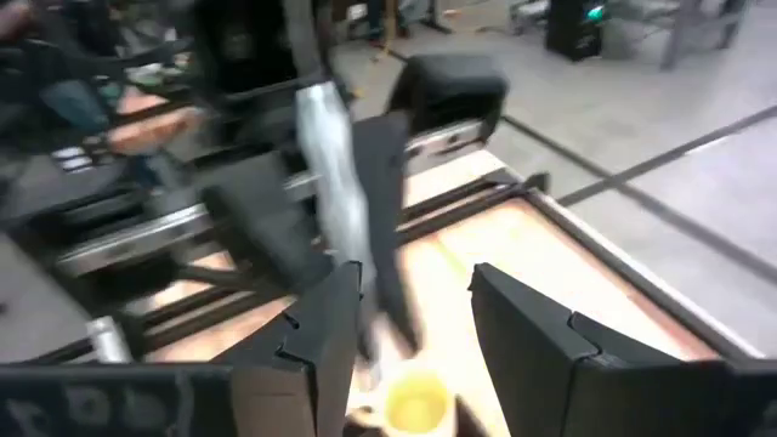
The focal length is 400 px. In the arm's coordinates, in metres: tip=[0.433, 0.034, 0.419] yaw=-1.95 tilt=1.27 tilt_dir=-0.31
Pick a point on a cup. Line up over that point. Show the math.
Cup: at (413, 407)
Spot straight below the gripper: below the picture
Gap right in the picture ≈ -0.061 m
Gap up in the picture ≈ 0.138 m
Picture right, in the arm's axes = (cos(yaw), sin(yaw)) = (cos(-1.95), sin(-1.95)) = (-0.370, -0.929)
Picture up, in the arm's axes = (-sin(yaw), cos(yaw)) = (0.929, -0.370)
Move = gap right · picture right + gap up · picture up = -0.061 · (-0.370, -0.929) + 0.138 · (0.929, -0.370) = (0.151, 0.006) m
Target = tip + move = (0.433, 0.034) + (0.151, 0.006) = (0.584, 0.040) m
Distance to move = √(0.151² + 0.006²) = 0.151 m
Lined up before the move (within 0.02 m)? 0.151 ≥ 0.02, so no
